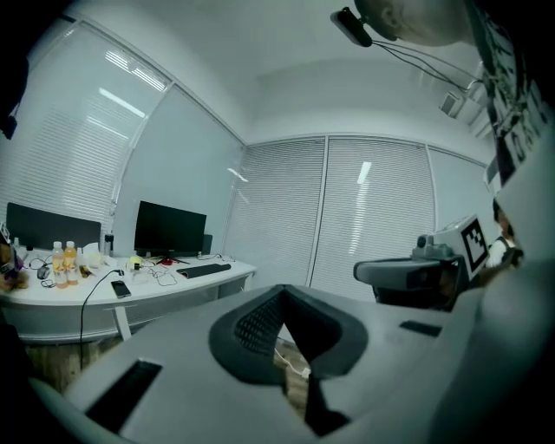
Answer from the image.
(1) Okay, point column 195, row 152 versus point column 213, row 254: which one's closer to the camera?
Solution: point column 195, row 152
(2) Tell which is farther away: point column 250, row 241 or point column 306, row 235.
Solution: point column 250, row 241
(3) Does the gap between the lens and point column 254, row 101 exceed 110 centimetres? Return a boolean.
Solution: true
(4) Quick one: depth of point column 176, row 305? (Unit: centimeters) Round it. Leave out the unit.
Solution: 103
